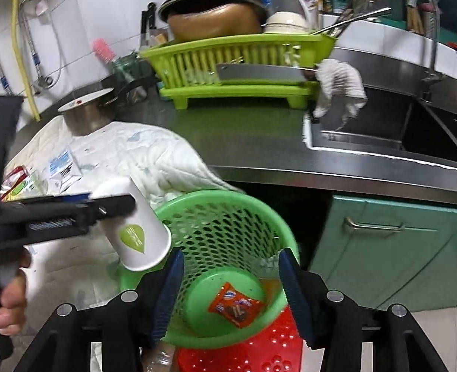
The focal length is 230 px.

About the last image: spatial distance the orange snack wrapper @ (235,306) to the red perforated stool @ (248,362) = 14 cm
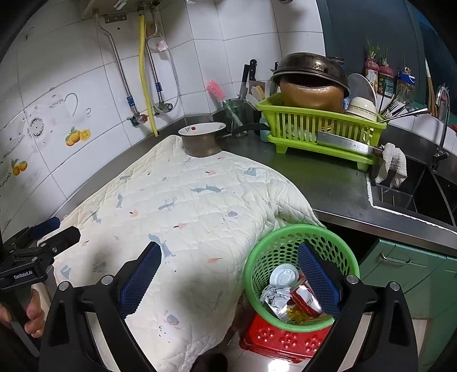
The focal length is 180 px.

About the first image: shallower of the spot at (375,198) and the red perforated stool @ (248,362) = The spot at (375,198)
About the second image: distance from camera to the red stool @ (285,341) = 39 cm
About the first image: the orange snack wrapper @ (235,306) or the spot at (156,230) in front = The spot at (156,230)
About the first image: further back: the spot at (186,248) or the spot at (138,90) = The spot at (138,90)
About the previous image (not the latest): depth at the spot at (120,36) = 67 cm
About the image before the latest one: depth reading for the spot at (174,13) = 41 cm
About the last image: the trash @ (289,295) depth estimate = 37 cm
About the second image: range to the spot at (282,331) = 42 cm
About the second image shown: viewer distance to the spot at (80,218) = 44 cm
